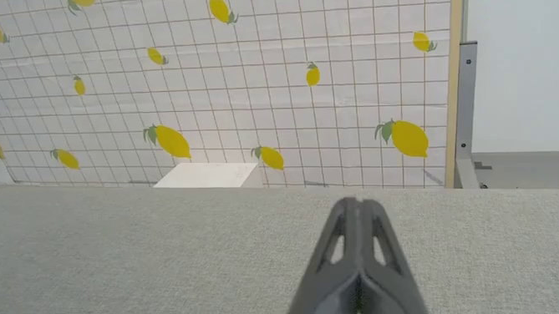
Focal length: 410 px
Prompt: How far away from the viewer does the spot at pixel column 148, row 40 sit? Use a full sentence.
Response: In camera coordinates, the spot at pixel column 148, row 40 has a depth of 97.7 centimeters.

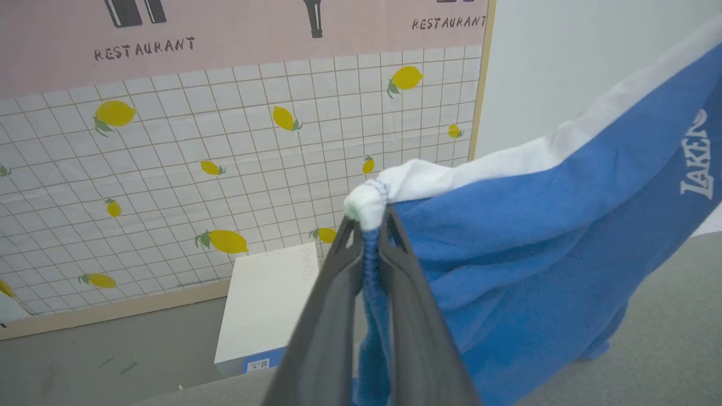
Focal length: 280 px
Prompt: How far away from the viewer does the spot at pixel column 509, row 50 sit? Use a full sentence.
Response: In camera coordinates, the spot at pixel column 509, row 50 has a depth of 82.0 centimeters.

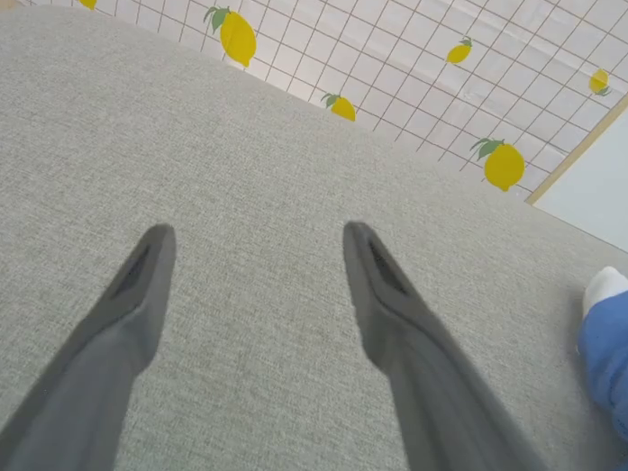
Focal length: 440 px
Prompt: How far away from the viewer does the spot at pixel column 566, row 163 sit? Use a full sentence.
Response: In camera coordinates, the spot at pixel column 566, row 163 has a depth of 91.4 centimeters.

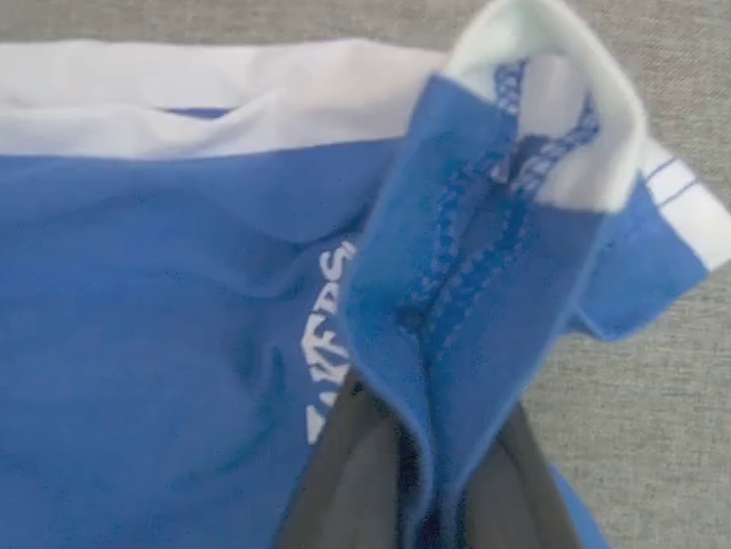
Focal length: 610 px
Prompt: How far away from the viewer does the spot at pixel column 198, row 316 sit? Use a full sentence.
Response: In camera coordinates, the spot at pixel column 198, row 316 has a depth of 13.7 centimeters.

